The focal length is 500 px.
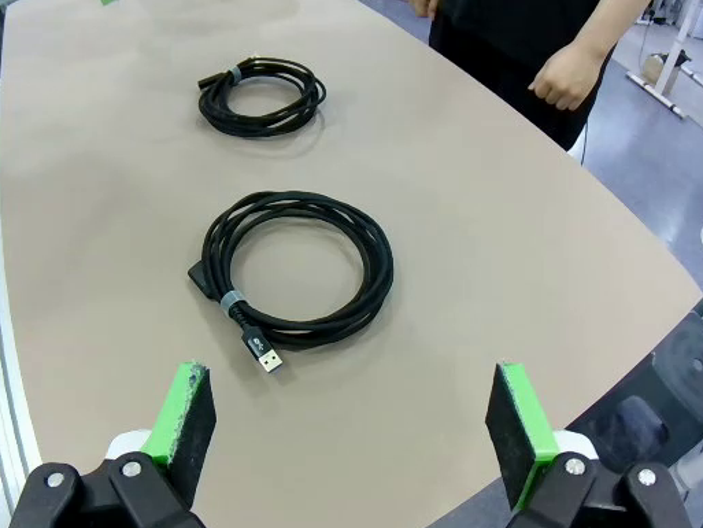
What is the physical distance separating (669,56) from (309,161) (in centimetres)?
318.0

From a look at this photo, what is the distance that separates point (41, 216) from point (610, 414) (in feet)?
4.472

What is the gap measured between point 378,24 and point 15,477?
78.2 centimetres

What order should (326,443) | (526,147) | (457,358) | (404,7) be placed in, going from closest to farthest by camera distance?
(326,443), (457,358), (526,147), (404,7)

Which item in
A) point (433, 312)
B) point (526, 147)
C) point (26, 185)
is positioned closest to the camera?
point (433, 312)

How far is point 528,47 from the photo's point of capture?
805 mm

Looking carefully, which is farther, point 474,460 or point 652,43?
point 652,43

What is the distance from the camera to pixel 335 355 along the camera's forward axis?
0.353 m

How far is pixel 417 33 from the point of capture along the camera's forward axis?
2732 mm

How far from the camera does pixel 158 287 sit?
37.6 cm

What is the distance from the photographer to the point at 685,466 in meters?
0.715

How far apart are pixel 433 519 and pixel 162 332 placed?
9.24 inches

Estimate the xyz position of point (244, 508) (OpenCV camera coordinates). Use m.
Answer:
(-0.066, 0.152, 0.277)

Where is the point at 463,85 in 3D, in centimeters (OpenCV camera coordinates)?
(14.9, -23.6, 61.5)

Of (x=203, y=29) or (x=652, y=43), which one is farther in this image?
(x=652, y=43)

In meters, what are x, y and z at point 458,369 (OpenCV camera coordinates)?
(0.079, 0.077, 0.354)

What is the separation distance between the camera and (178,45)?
2.086 feet

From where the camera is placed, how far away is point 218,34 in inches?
26.05

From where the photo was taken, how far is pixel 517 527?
0.249 ft

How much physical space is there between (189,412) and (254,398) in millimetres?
224

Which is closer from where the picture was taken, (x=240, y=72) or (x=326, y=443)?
(x=326, y=443)

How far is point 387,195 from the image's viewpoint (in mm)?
464

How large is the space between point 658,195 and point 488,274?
2098 mm
